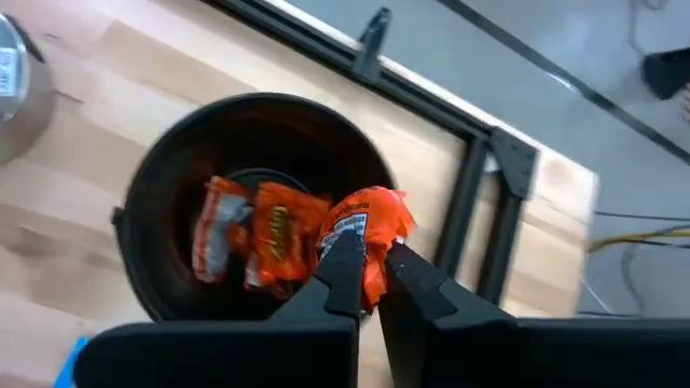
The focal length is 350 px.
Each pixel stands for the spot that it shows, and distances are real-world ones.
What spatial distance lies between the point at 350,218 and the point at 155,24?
0.942 ft

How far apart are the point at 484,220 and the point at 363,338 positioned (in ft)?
0.56

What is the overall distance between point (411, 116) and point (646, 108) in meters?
2.17

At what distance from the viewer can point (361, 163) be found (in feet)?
0.75

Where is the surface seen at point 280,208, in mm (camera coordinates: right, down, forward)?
(-45, 12, 256)

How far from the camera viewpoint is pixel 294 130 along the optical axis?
0.24 m

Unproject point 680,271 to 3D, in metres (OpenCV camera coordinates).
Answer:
(1.671, 0.391, 1.720)

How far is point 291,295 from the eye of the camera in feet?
0.86

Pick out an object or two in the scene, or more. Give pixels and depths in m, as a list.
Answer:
- black basket (163, 217): 0.215 m
- orange-wrapped candy (372, 217): 0.106 m

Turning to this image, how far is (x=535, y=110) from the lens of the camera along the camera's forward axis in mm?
1588

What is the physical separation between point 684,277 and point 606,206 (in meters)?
0.58

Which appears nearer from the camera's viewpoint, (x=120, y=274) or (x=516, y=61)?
(x=120, y=274)

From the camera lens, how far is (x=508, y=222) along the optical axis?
35.3 centimetres

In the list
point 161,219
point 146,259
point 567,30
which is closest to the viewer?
point 146,259

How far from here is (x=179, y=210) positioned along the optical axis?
24.7cm

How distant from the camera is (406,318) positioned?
0.232ft

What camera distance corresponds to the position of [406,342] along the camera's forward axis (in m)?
0.07

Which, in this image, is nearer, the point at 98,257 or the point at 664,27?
the point at 98,257
